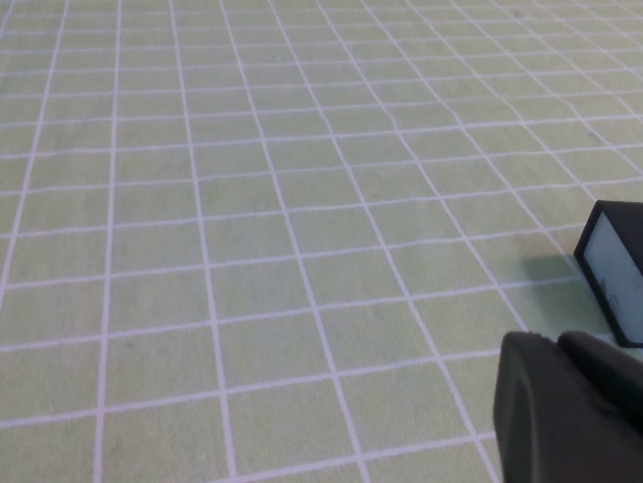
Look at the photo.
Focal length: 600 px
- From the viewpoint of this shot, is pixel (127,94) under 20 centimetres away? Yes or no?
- no
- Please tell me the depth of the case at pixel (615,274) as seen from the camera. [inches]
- ~11 inches
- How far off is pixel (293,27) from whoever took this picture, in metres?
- ~0.54 metres
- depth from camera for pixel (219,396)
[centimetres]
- ~25 centimetres
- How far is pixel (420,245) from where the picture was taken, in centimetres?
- ~32 centimetres
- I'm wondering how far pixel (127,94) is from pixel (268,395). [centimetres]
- ~28 centimetres
